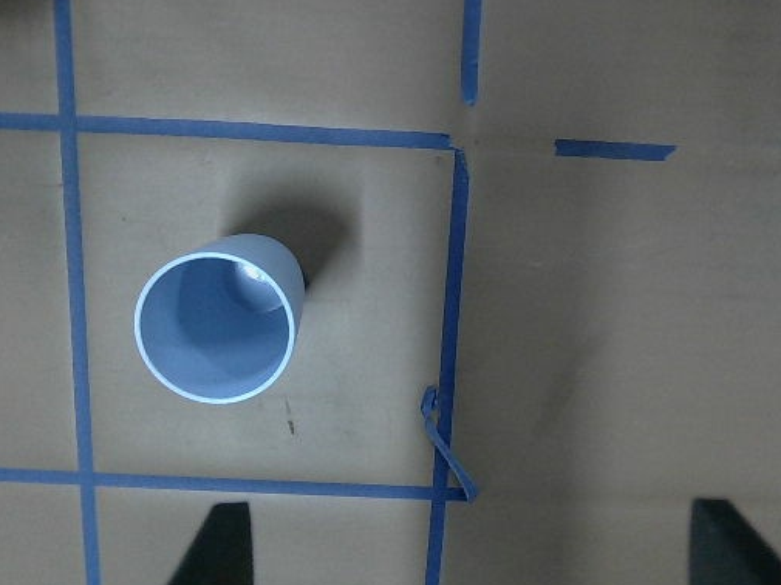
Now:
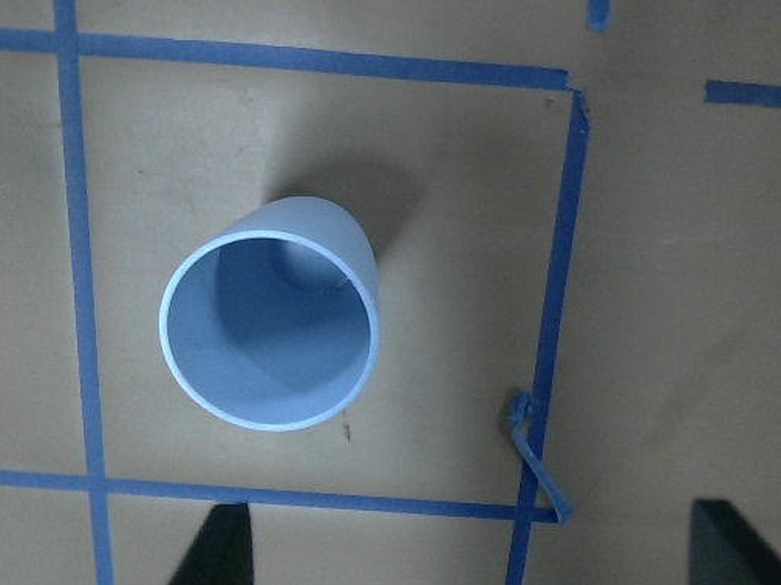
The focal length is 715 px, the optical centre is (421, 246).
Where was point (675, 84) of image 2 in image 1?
[531, 143]
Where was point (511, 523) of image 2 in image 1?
[429, 503]
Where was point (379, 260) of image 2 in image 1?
[309, 282]
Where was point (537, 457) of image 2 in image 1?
[446, 444]
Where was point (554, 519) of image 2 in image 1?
[464, 498]
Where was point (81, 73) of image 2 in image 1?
[78, 145]
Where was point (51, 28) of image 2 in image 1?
[56, 112]
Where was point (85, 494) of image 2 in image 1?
[77, 488]
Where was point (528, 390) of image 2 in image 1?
[435, 387]
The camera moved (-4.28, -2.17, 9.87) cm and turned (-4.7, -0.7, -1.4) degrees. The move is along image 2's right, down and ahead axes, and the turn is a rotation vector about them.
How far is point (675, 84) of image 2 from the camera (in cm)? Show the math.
In image 1: (531, 143)
Lens distortion: small
With the camera's turn undone = (531, 143) rotated by (4.7, 0.7, 1.4) degrees = (545, 85)
Shift in x = 545 - 675 = -130 px
Pixels from centre = 545 - 421 = 124 px
Depth = (focal length · move right - pixels from centre · move ahead) / shift = (715 · (-4.28) - 124 · 9.87) / (-130) = (-3060.2 - 1223.88) / (-130) = -4284.08 / (-130) = 33.0 cm
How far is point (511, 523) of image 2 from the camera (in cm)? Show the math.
In image 1: (429, 503)
Lens distortion: small
With the camera's turn undone = (429, 503) rotated by (4.7, 0.7, 1.4) degrees = (432, 439)
Shift in y = 439 - 523 = -84 px
Pixels from centre = 439 - 246 = 193 px
Depth = (focal length · move down - pixels from centre · move ahead) / shift = (715 · (-2.17) - 193 · 9.87) / (-84) = (-1551.55 - 1904.91) / (-84) = -3456.46 / (-84) = 41.1 cm
